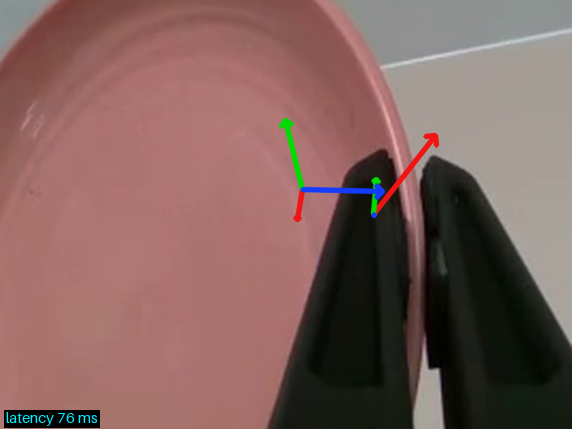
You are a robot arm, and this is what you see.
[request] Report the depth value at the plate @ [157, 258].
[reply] 0.168 m
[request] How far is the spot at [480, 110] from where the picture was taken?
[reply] 0.625 m
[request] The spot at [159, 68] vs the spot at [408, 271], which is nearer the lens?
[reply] the spot at [408, 271]
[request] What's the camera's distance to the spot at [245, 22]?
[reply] 0.154 m
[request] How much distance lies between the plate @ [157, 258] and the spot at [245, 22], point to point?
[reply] 0.059 m
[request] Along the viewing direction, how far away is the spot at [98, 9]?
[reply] 0.173 m
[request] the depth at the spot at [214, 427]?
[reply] 0.150 m
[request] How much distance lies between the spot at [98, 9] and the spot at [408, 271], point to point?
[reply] 0.112 m
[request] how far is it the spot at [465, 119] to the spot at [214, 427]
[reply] 0.527 m
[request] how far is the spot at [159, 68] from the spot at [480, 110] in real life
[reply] 0.504 m
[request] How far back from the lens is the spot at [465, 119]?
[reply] 0.627 m
